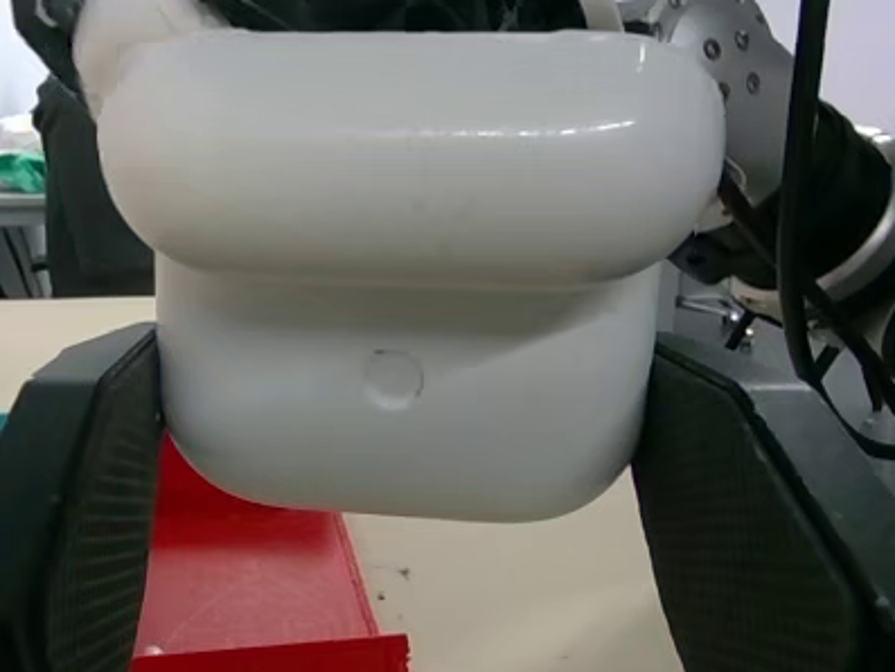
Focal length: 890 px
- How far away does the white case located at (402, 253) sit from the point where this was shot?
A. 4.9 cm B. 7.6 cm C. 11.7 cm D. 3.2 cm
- B
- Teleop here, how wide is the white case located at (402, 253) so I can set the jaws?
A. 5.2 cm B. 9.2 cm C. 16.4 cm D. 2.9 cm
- A
